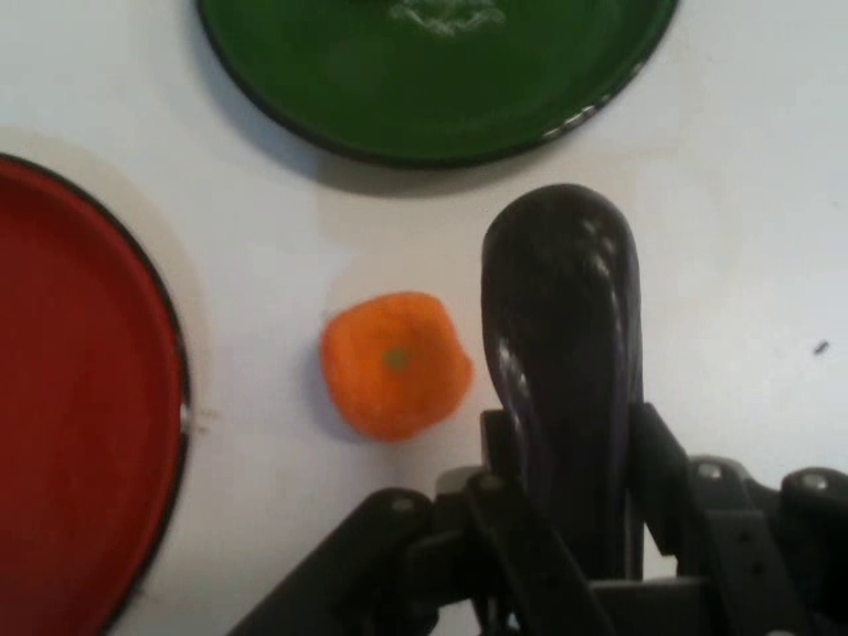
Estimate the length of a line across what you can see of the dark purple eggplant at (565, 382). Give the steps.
True span ≈ 3.2 cm
Endpoints: (495, 384), (641, 380)
Span in the image = √((641 − 495)² + (384 − 380)²) = 146 px
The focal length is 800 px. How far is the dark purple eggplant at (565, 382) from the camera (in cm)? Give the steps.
Depth = focal length × true span ÷ span in the image = 800 × 3.2 ÷ 146 = 17.5 cm
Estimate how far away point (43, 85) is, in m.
0.38
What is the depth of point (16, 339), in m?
0.36
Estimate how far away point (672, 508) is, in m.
0.15
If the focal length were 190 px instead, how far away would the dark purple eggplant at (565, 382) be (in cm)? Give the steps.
Depth = focal length × true span ÷ span in the image = 190 × 3.2 ÷ 146 = 4.2 cm
